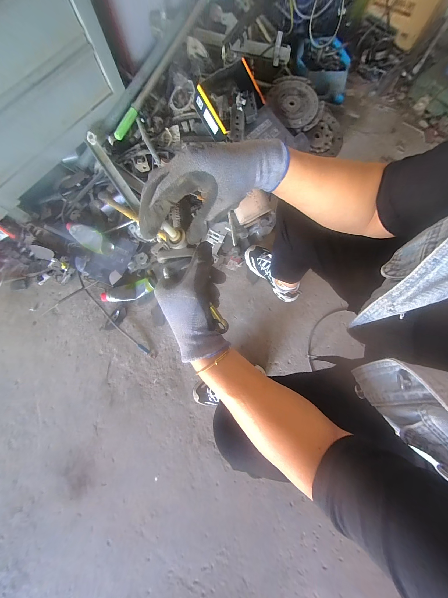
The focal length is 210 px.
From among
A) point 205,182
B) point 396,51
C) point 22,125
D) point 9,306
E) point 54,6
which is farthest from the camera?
point 396,51

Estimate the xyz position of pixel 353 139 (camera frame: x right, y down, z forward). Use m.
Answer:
(0.588, -0.724, 0.934)

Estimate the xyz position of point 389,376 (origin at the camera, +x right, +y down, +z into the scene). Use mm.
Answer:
(176, 82, 218)

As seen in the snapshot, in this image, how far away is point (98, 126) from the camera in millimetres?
774

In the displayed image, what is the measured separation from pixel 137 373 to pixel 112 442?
0.235 metres

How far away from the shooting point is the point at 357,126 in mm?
938

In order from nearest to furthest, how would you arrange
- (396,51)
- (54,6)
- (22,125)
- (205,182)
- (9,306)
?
1. (205,182)
2. (54,6)
3. (22,125)
4. (9,306)
5. (396,51)

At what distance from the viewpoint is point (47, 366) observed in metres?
0.758

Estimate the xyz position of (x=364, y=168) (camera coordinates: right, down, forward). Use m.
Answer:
(0.189, -0.175, 0.276)

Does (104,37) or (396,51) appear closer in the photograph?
(104,37)

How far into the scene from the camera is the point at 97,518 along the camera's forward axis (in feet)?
2.225

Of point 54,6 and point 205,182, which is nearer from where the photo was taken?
point 205,182

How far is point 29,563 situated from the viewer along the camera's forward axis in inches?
25.48

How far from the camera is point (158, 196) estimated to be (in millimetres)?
210

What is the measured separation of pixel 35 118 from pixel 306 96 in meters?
0.985

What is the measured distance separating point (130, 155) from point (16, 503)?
4.212 ft

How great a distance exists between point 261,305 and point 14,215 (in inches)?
39.04

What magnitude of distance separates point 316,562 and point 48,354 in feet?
3.858

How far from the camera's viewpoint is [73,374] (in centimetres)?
75.8

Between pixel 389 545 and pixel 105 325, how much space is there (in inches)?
34.27

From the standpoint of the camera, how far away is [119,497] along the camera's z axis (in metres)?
0.689

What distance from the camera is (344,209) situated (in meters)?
0.286
